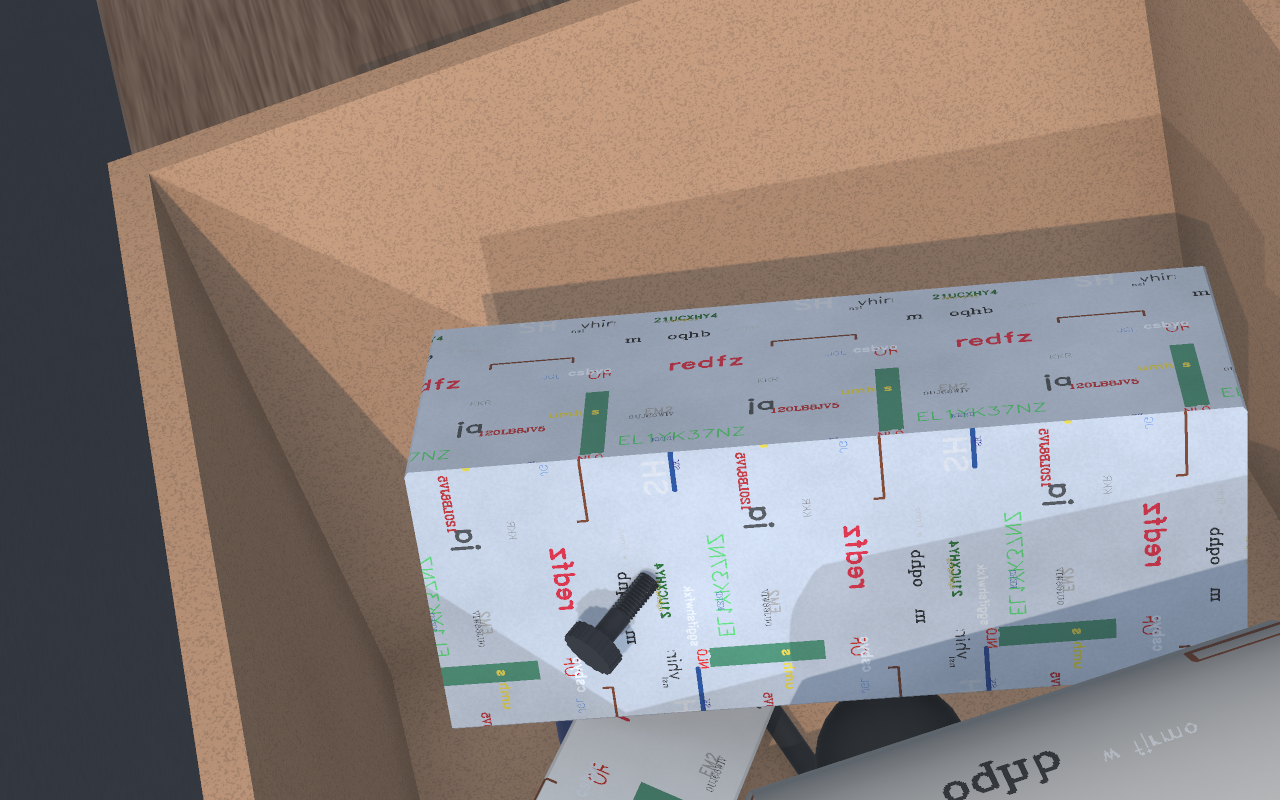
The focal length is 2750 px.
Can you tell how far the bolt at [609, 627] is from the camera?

26.3 inches

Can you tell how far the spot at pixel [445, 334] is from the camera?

28.4 inches

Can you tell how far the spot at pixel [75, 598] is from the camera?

82.5 inches

